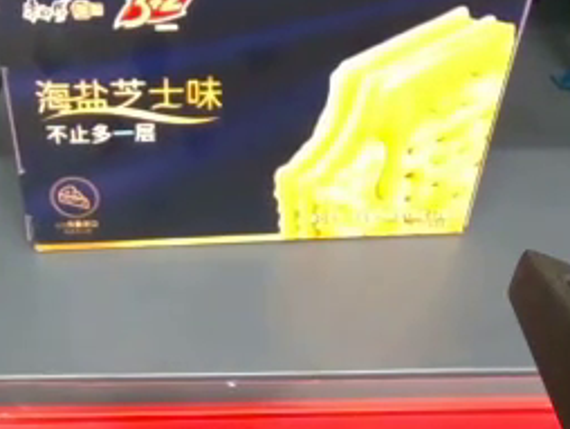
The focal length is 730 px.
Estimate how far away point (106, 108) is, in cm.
24.9
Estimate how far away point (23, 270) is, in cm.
27.1
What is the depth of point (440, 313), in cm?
24.8
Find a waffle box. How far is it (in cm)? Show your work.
Location: (259, 59)
Edge pixels: (2, 86), (509, 71)
Size in the image = sqrt((509 - 2)^2 + (86 - 71)^2) = 507 px
True size ≈ 16.8 cm
Depth = focal length * true size / size in the image = 730 * 16.8 / 507 = 24.2 cm
